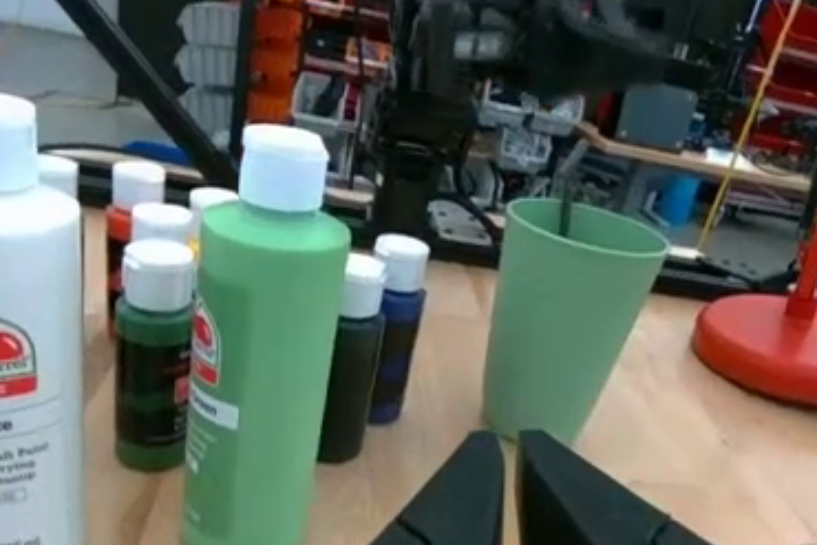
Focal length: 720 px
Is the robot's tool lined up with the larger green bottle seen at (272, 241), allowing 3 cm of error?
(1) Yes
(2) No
(2)
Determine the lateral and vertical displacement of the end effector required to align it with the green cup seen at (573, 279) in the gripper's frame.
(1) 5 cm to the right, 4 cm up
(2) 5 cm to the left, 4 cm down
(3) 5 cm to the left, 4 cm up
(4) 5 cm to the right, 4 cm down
(4)
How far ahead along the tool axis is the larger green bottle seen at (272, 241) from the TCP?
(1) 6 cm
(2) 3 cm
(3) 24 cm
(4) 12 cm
(4)
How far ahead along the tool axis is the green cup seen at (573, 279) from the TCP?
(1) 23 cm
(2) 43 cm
(1)
